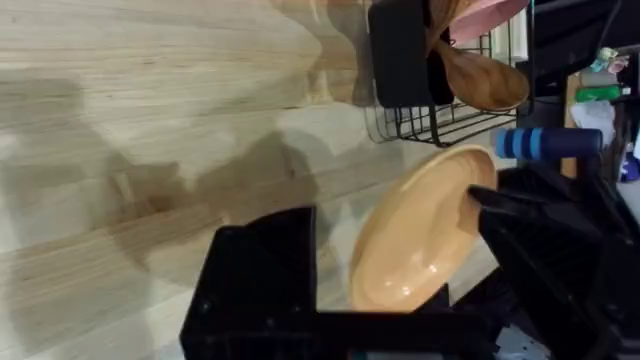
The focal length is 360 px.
[request] Let me know whether the rack located at x=430, y=114 is farther from the camera than 100 cm. Write 1 for yes and 0 for no.
[reply] 0
[request] What's the as-the-crow-flies distance from the spot at x=126, y=271 to the spot at x=318, y=224? Tell me briefly.
[reply] Between the spot at x=126, y=271 and the spot at x=318, y=224, the distance is 25 cm.
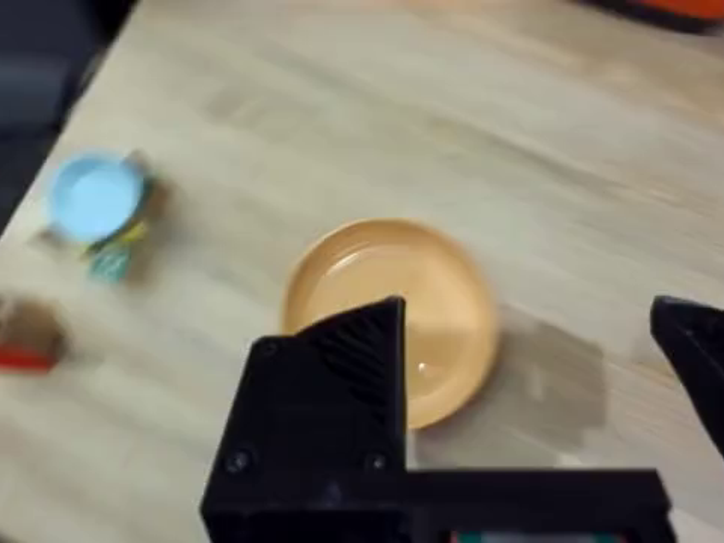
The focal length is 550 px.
[request] Let me know whether the plate located at x=377, y=279 is farther from the camera than 38 cm. Write 1 for yes and 0 for no.
[reply] 1
[request] What's the as-the-crow-flies distance from the spot at x=608, y=273 to the spot at x=207, y=53? Tell me briefly.
[reply] Between the spot at x=608, y=273 and the spot at x=207, y=53, the distance is 45 cm.
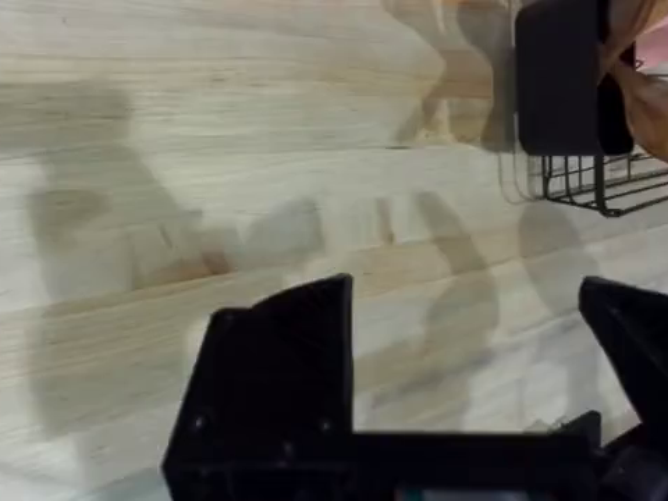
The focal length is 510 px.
[request] Let me know whether the spot at x=599, y=160 is farther from the camera than 70 cm. Write 1 for yes and 0 for no.
[reply] 0
[request] What's the as-the-crow-flies distance from the spot at x=599, y=160 to the spot at x=356, y=390? Tell me briefly.
[reply] Between the spot at x=599, y=160 and the spot at x=356, y=390, the distance is 33 cm.
